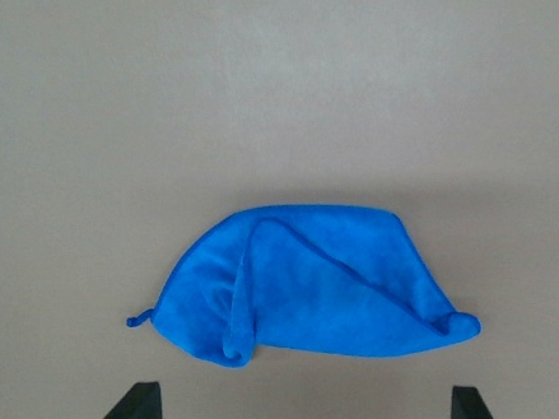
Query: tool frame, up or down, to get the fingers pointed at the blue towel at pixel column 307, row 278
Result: down
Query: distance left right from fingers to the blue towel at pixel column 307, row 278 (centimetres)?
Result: 2.3 to the left
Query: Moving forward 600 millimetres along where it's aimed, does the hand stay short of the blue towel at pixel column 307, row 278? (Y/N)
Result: N
